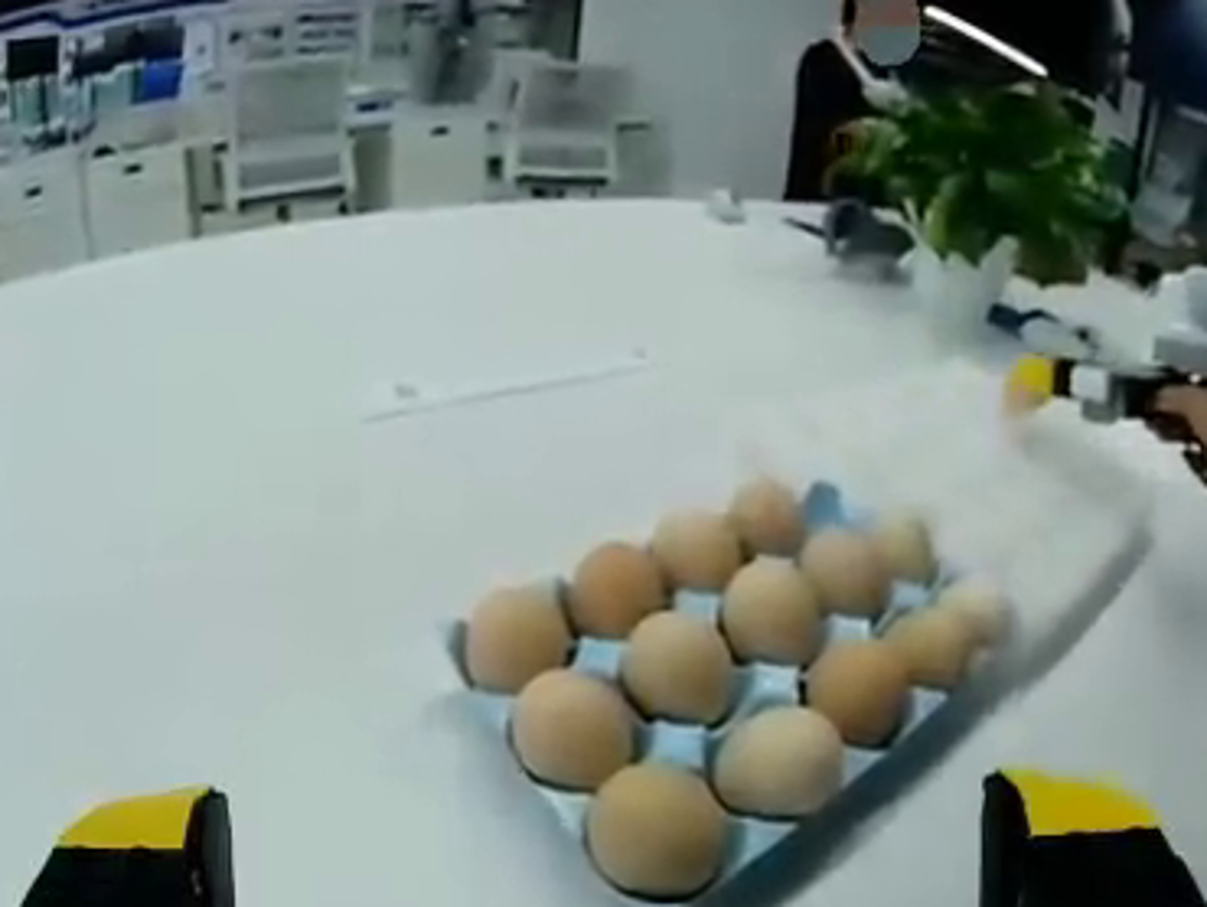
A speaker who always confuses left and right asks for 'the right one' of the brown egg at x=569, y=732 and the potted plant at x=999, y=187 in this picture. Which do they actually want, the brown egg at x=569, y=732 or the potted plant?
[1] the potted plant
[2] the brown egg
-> [2] the brown egg
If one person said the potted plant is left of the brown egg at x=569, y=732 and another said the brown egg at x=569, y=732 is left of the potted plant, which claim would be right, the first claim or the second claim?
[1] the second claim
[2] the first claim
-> [1] the second claim
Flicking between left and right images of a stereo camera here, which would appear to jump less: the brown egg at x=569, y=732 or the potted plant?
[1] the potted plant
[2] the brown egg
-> [1] the potted plant
